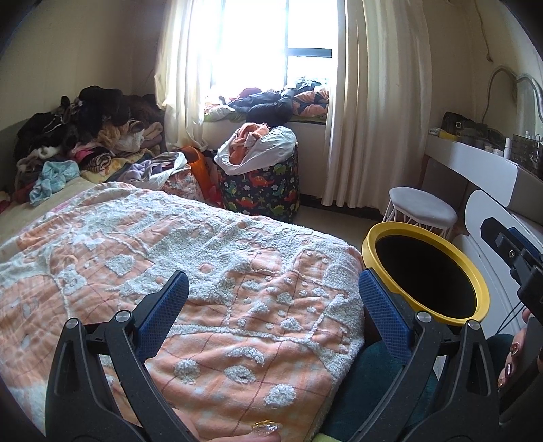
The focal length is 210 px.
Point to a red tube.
no red tube in view
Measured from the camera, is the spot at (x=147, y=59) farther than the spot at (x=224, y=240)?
yes
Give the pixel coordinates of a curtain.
(x=377, y=101)
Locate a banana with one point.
not in frame
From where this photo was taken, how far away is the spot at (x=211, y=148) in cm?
169.9
